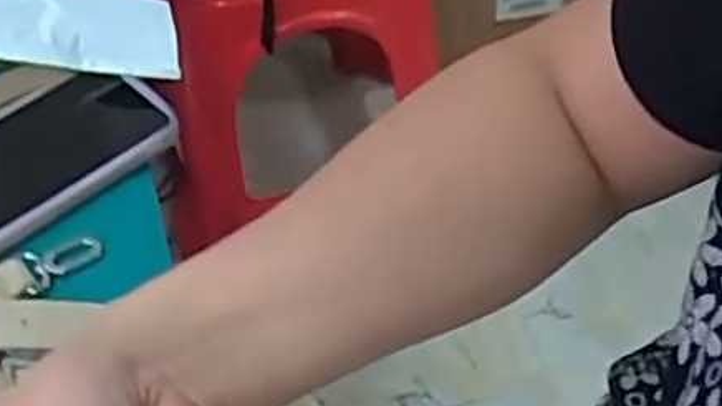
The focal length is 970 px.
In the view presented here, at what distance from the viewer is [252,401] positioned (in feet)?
1.027

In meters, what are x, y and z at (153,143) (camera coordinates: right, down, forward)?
(-0.112, -0.032, 0.521)

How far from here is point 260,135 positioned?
1623 mm

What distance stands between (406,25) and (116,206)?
0.776 meters

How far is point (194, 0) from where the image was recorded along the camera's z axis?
1086 millimetres

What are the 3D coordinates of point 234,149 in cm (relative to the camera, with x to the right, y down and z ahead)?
(-16.0, -6.5, 122.7)

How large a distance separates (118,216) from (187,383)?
0.730ft

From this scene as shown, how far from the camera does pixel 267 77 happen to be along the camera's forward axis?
1580mm

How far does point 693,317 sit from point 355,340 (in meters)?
0.111

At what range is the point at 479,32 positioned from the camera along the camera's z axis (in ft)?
5.307

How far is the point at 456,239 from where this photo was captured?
0.357 metres

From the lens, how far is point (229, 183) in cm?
126.4

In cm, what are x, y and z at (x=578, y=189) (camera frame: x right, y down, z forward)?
(8.1, -0.4, 37.3)

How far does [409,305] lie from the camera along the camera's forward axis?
13.73 inches

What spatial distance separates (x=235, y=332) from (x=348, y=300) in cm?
4.5

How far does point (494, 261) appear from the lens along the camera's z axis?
0.364 meters
